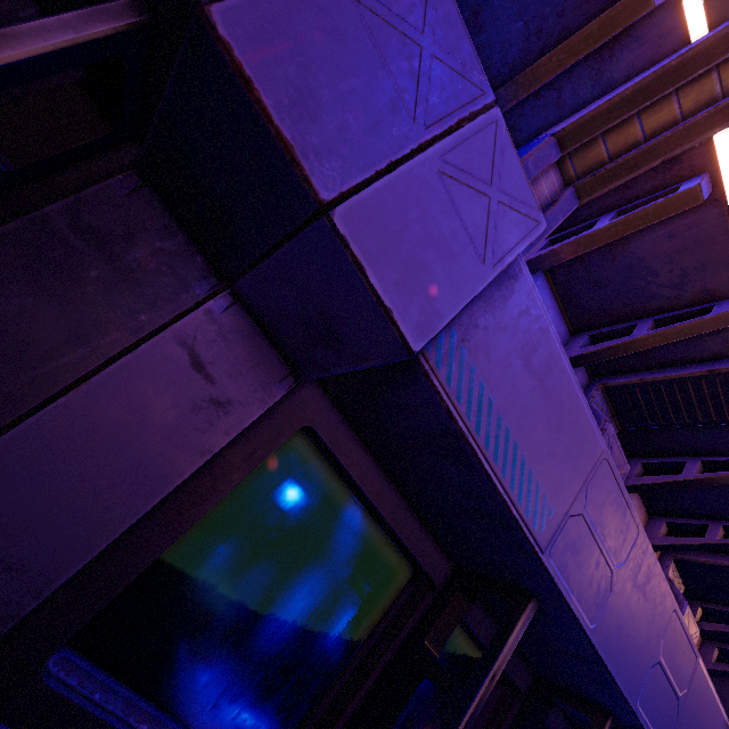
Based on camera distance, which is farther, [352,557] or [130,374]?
[352,557]

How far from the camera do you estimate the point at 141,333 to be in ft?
3.73

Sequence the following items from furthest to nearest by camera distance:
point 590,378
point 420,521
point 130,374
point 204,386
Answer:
1. point 590,378
2. point 420,521
3. point 204,386
4. point 130,374

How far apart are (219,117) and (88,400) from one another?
2.81 ft

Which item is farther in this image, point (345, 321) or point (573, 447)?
point (573, 447)

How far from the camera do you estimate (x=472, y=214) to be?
1093mm

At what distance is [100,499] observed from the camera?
1087 millimetres

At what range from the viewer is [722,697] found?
3.41 meters

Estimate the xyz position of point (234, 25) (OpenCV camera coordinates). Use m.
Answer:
(-0.27, -0.69, 0.74)

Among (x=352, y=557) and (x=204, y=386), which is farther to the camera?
(x=352, y=557)

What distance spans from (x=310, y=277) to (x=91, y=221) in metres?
0.68

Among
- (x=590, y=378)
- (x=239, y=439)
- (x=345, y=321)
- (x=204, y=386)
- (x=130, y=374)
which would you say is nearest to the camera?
(x=345, y=321)

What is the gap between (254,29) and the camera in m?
0.76

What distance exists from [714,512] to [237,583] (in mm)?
3294

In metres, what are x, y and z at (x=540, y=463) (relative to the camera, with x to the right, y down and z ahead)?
(0.72, 0.40, 1.49)

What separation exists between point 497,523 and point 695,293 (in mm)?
1653

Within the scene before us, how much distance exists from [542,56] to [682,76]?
1.95ft

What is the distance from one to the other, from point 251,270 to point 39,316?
0.59 metres

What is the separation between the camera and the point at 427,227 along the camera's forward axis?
1.01 m

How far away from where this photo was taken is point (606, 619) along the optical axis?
1.77 m

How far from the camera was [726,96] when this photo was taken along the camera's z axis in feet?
4.61

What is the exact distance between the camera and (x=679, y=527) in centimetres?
285

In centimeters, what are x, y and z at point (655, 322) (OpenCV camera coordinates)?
(166, -24, 208)
